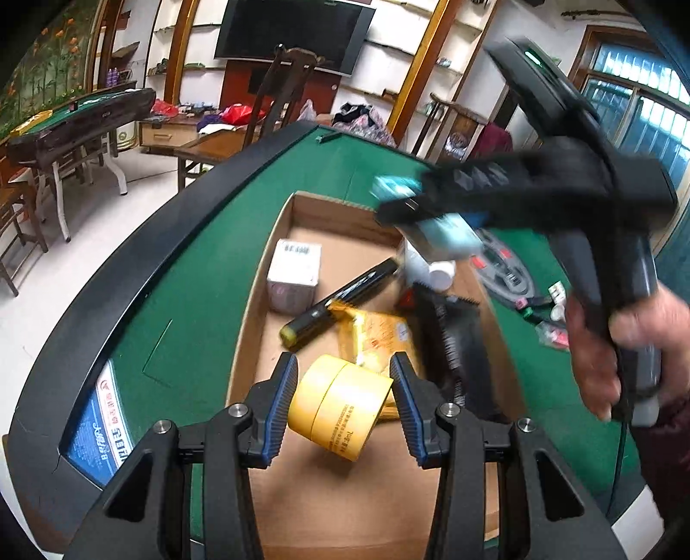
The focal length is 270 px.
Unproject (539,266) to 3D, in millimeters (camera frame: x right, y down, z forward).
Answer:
(422, -50, 461)

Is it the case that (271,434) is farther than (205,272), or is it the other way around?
(205,272)

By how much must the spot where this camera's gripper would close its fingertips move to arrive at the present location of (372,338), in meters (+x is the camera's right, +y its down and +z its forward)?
(0.019, -0.003, 0.038)

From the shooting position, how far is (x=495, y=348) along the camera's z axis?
0.209 m

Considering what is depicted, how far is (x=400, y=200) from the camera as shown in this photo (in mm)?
145

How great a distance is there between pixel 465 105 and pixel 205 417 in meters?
2.396

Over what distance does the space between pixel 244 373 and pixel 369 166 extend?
48.0 cm

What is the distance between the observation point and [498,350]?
20.5cm

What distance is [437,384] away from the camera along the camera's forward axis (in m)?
0.174

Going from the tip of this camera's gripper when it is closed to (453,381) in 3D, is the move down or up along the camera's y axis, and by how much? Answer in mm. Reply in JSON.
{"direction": "down", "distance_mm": 27}

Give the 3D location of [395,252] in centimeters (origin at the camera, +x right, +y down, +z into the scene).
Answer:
(5.9, -4.3, 29.9)

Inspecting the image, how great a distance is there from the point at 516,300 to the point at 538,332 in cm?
5.8

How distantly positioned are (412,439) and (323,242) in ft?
0.750

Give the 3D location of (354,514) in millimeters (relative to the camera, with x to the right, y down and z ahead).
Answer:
(6, 131, 113)

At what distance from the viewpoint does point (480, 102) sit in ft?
5.022

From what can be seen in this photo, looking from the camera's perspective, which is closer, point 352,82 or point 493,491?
point 493,491

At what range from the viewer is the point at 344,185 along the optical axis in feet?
1.303

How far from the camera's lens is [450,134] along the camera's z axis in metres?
1.129

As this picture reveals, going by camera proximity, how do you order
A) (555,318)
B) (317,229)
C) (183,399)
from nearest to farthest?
(183,399) < (317,229) < (555,318)

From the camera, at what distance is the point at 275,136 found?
476mm

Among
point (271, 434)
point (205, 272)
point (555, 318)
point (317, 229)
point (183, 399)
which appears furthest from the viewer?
point (555, 318)

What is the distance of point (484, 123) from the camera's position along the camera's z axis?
3.357 ft

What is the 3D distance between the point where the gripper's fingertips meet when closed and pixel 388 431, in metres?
0.071

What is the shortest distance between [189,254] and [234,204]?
3.89 inches

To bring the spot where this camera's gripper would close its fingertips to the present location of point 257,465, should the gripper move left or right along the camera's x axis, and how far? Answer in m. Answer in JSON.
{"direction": "left", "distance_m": 0.024}

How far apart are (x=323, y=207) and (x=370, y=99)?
216.0cm

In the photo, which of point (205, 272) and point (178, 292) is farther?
point (205, 272)
